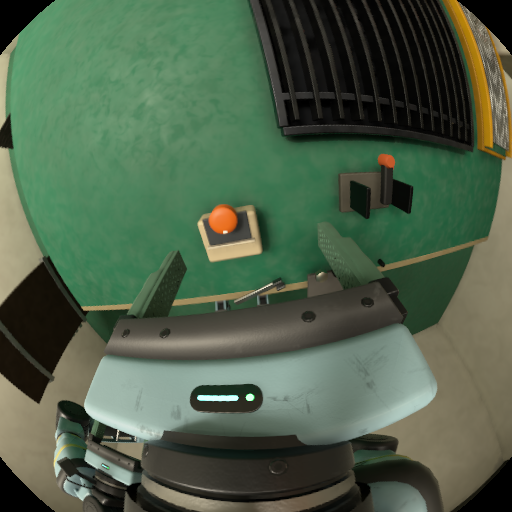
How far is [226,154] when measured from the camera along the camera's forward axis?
35.8 cm

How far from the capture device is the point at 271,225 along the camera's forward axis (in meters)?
0.443

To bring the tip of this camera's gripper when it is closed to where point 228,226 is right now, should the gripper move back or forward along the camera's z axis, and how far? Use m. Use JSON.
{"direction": "forward", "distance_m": 0.198}

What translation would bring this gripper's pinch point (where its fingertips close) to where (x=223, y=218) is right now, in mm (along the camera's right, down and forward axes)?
(-52, -60, 190)

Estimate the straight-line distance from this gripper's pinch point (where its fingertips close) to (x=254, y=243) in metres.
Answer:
0.252

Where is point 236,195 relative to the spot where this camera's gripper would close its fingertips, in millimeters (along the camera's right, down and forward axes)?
(-35, -122, 252)

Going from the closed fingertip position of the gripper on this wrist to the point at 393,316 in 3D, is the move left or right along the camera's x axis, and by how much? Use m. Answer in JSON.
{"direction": "right", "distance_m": 0.049}

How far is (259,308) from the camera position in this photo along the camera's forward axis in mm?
65

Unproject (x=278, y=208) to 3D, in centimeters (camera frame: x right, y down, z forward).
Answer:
(5.0, -10.5, 42.2)

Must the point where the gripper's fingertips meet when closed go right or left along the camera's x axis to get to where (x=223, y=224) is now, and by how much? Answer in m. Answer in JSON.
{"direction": "left", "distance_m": 0.052}

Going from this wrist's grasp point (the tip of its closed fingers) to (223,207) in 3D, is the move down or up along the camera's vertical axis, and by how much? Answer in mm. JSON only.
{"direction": "up", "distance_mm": 80}

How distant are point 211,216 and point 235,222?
45 mm

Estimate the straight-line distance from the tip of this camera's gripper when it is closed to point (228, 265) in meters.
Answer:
0.351

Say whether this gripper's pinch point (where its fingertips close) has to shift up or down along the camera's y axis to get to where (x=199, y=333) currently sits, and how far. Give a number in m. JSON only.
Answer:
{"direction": "down", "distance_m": 0.033}

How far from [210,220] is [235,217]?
4.6 cm

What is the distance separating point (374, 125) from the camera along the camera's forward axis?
1.010 feet

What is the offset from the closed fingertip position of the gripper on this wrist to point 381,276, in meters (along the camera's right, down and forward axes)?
(0.067, 0.017, -0.072)

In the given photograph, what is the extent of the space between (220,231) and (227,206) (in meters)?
0.048

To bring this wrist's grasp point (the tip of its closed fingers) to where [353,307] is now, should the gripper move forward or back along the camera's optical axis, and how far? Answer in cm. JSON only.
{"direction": "back", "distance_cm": 9.6}

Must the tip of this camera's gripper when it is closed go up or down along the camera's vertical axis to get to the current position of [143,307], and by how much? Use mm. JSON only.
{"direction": "down", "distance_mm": 36}
